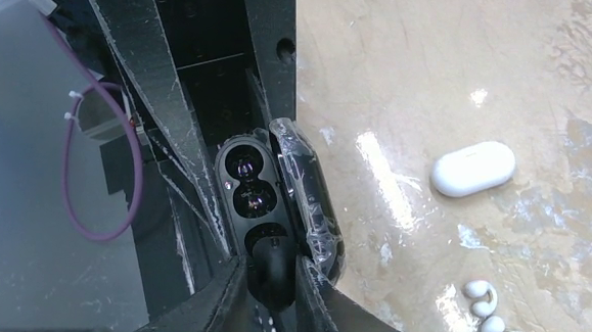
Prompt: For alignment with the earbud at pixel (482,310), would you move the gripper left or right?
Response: Right.

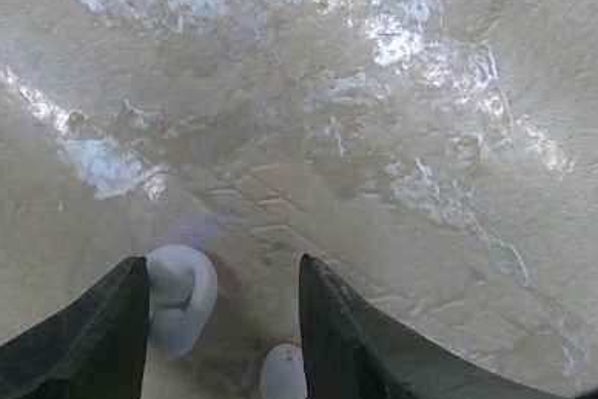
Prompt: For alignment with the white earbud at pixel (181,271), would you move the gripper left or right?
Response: Left.

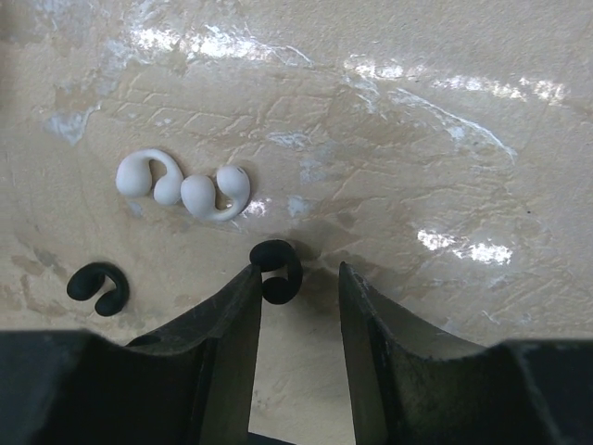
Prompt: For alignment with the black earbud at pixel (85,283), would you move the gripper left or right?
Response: Left.

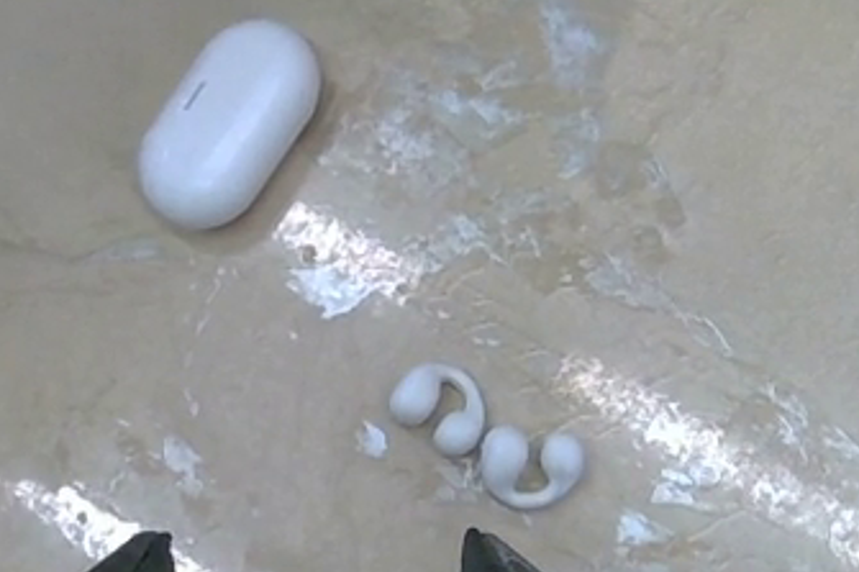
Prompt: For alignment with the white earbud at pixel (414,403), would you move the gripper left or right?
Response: Right.

